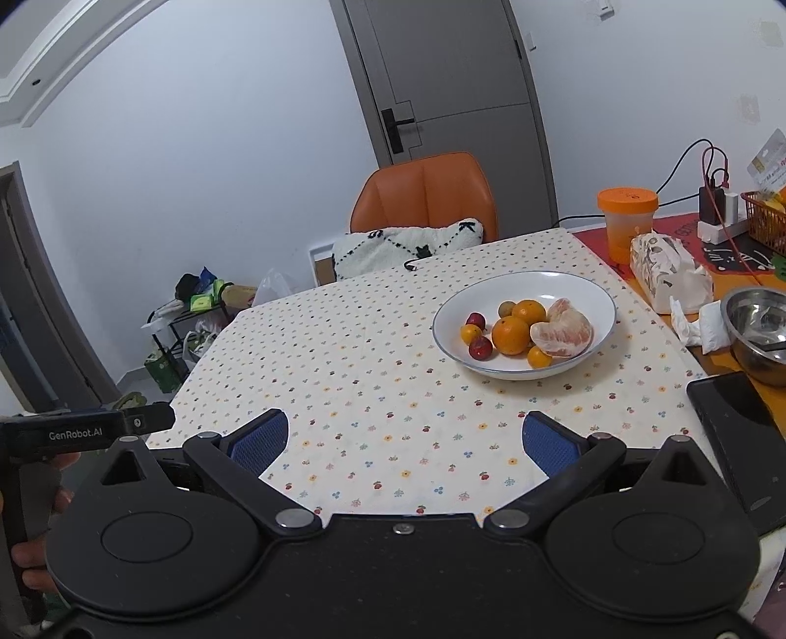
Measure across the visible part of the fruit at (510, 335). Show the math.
Real span ≈ 4.0 cm
Edge pixels: (510, 316), (510, 355)
Span in pixels = 355 − 316 = 39 px
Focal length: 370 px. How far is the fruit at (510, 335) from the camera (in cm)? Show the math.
Distance = focal length × real span / span in pixels = 370 × 4.0 / 39 = 37.9 cm
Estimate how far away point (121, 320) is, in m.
2.082
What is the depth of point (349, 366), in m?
0.455
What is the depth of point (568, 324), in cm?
33.9
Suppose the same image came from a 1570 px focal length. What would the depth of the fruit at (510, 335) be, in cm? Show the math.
Distance = focal length × real span / span in pixels = 1570 × 4.0 / 39 = 161.0 cm
